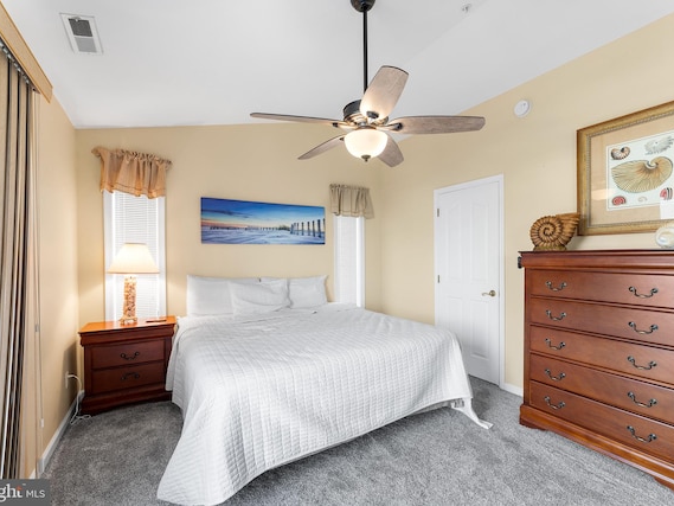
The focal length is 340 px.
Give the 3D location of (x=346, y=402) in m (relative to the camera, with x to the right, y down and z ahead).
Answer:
(0.06, 0.91, 2.03)

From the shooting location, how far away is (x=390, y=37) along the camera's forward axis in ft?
7.62

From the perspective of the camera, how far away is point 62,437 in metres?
2.37

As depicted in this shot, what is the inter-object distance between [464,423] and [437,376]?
405 millimetres

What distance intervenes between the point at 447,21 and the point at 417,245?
241 centimetres

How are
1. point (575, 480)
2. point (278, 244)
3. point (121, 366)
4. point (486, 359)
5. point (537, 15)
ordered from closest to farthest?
1. point (575, 480)
2. point (537, 15)
3. point (121, 366)
4. point (486, 359)
5. point (278, 244)

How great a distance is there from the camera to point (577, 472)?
75.0 inches

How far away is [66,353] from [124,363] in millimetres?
412

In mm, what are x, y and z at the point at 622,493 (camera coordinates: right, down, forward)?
(1516, 1276, 1731)

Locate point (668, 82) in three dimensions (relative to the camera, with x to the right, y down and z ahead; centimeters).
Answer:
(214, -110, 210)

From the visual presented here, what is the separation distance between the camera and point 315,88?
3045 mm

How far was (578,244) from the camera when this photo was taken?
255cm

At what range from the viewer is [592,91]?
247 centimetres

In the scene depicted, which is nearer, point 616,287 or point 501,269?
point 616,287

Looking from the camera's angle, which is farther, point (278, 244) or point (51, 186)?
point (278, 244)

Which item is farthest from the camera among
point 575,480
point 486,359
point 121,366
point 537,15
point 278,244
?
point 278,244

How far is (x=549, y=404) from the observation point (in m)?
2.29

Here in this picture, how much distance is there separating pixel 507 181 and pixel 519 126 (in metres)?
0.49

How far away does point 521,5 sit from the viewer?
2.09m

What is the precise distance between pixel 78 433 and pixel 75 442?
0.14 m

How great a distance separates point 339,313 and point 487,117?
2438 millimetres

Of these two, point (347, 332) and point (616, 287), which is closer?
point (616, 287)

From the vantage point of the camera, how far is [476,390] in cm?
309
